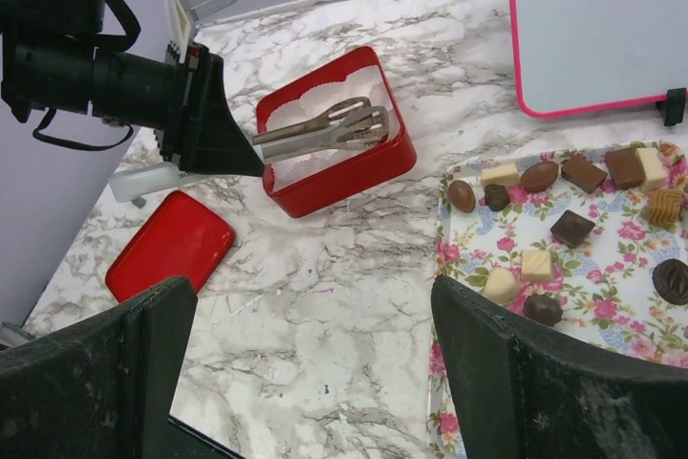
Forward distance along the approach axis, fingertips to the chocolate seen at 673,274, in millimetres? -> 99 millimetres
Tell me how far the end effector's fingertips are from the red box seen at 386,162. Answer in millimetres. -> 352 millimetres
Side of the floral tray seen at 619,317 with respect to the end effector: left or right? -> Right
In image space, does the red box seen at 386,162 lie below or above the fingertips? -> Above
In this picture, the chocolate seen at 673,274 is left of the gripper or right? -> Right
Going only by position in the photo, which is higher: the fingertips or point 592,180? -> Point 592,180
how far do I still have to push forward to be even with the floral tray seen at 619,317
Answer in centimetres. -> 8.0 centimetres
